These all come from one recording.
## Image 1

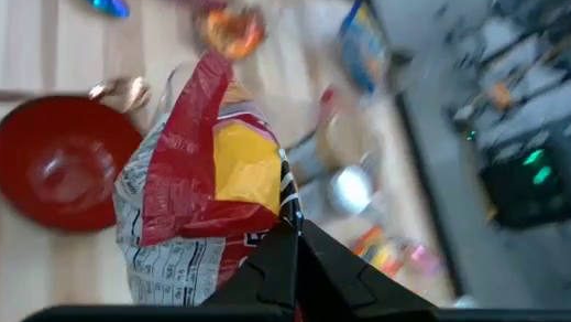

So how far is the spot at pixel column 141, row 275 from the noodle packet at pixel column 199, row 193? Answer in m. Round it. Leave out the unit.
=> 0.03
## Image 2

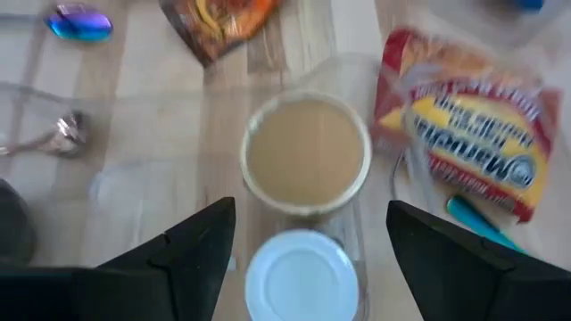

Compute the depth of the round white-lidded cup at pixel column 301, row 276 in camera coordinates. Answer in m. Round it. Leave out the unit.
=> 0.12
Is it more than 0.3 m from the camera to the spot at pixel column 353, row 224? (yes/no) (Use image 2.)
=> no
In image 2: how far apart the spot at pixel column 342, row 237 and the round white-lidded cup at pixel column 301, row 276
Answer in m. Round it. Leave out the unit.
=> 0.12
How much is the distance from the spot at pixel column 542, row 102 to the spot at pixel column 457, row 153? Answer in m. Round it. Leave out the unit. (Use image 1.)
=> 0.91
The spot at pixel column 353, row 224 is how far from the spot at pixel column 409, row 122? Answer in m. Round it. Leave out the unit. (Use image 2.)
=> 0.09
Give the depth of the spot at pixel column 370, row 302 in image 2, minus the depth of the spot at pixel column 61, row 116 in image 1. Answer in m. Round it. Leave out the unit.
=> -0.06
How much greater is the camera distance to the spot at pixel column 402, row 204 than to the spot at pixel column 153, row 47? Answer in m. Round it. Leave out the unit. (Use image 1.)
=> 0.19
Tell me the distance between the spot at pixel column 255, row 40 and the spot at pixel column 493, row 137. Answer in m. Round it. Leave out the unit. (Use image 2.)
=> 0.22
